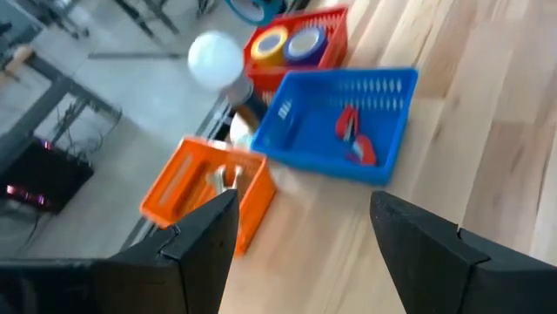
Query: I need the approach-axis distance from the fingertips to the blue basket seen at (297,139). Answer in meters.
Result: ~0.250m.
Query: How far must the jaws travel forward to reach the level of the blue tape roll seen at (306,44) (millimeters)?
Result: ~305mm.
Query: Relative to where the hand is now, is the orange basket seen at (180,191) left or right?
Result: Left.
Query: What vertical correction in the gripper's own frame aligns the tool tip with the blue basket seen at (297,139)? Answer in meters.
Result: Down by 0.043m.
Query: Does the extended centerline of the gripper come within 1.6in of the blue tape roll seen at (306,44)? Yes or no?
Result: No.
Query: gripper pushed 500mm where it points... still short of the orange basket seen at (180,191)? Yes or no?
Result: No.
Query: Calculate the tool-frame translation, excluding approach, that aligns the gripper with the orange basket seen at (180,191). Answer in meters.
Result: Left by 0.148m and down by 0.117m.
